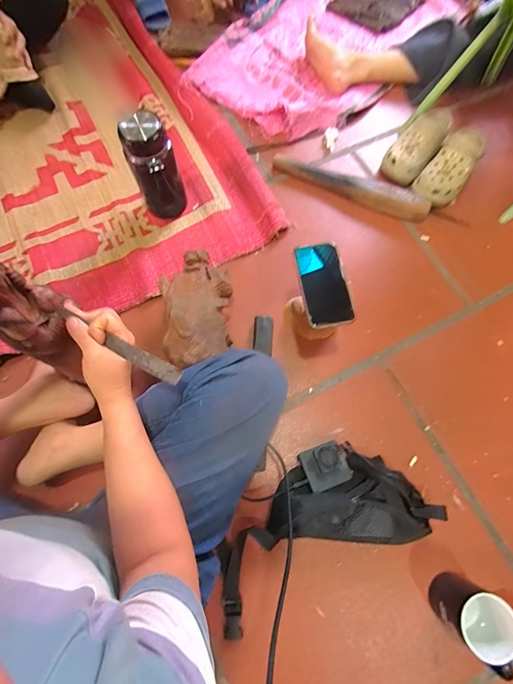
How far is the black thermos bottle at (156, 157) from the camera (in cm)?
71.9
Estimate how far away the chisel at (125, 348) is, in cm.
40.1
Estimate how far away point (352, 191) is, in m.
0.774
